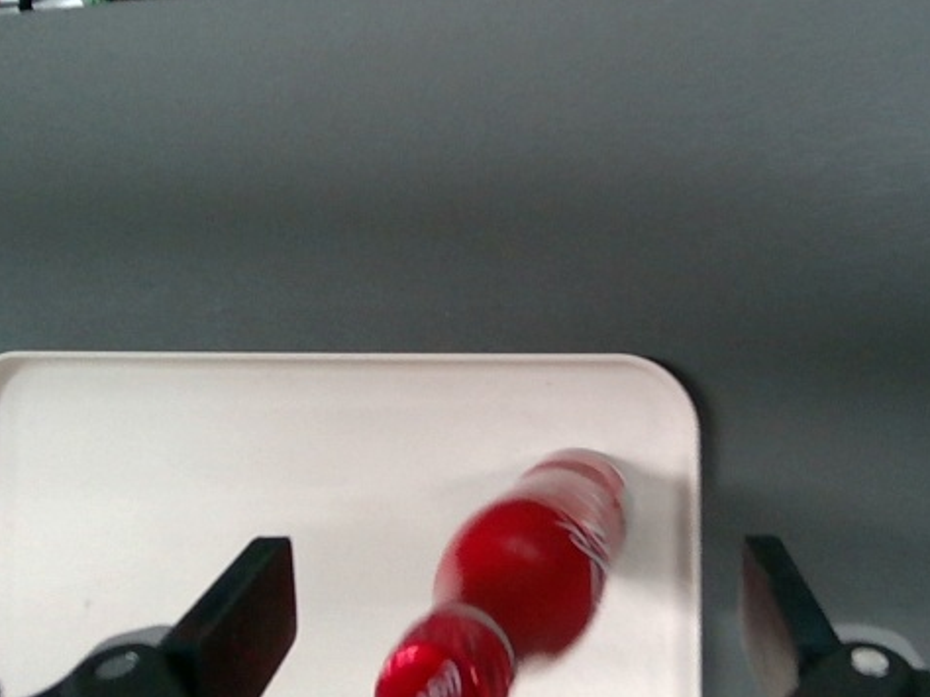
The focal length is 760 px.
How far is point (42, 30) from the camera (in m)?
0.410
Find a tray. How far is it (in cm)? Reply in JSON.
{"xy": [118, 476], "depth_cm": 38.7}
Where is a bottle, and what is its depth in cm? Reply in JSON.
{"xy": [522, 570], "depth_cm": 21.6}
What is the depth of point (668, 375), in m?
0.341
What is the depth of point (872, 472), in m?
0.329
